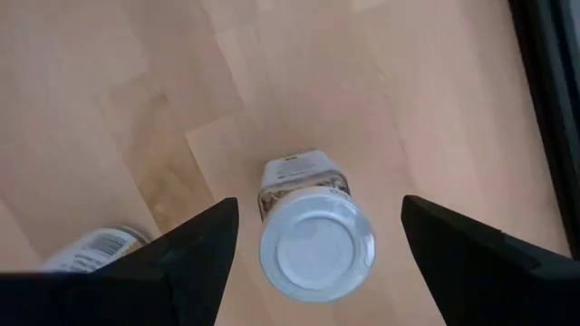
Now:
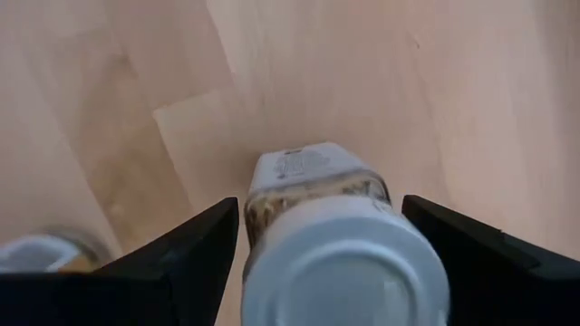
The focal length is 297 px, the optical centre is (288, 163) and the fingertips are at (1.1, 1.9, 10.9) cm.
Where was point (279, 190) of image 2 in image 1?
[278, 186]
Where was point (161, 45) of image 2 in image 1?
[190, 85]
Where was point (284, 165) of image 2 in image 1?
[283, 169]
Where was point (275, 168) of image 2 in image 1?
[277, 171]
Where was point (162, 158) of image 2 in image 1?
[193, 167]
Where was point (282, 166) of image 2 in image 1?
[281, 169]
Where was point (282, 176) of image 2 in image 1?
[281, 176]
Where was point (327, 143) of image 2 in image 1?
[315, 151]
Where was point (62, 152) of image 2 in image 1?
[117, 166]
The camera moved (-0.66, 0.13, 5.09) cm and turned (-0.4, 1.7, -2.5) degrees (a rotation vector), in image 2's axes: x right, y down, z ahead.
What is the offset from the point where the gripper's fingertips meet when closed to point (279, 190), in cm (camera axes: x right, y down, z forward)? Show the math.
Same point in image 1: (278, 186)
Lens distortion: small, but there's too little parallax to triangulate reliably
Depth by eye ≈ 8.4 cm
Right of the camera = (x - centre x) * depth / focal length = (279 - 288) * 8.4 / 297 = -0.3 cm
Down from the camera = (y - centre y) * depth / focal length = (190 - 163) * 8.4 / 297 = 0.8 cm
Offset = (right, down, depth) - fingertips = (-0.3, 0.8, 8.4) - (1.1, 1.9, 10.9) = (-1.4, -1.1, -2.5) cm
Would closing now pinch that exact spot? no
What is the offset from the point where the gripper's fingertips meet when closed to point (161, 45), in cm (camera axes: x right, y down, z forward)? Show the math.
Same point in image 1: (190, 85)
Lens distortion: small
With the camera's turn undone = (190, 85) rotated by (0.4, -1.7, 2.5) degrees = (184, 78)
Disparity in y = 78 - 45 = 33 px
Pixels from centre = 78 - 163 = -85 px
Depth = (focal length * move down - pixels from centre * move ahead) / disparity = (297 * 0.13 - (-85) * 5.09) / 33 = (38.61 - (-432.65)) / 33 = 471.26 / 33 = 14.3 cm
Right of the camera = (x - centre x) * depth / focal length = (161 - 288) * 14.3 / 297 = -6.1 cm
Down from the camera = (y - centre y) * depth / focal length = (45 - 163) * 14.3 / 297 = -5.7 cm
Offset = (right, down, depth) - fingertips = (-6.1, -5.7, 14.3) - (1.1, 1.9, 10.9) = (-7.2, -7.6, 3.4) cm
Would closing now pinch that exact spot? no
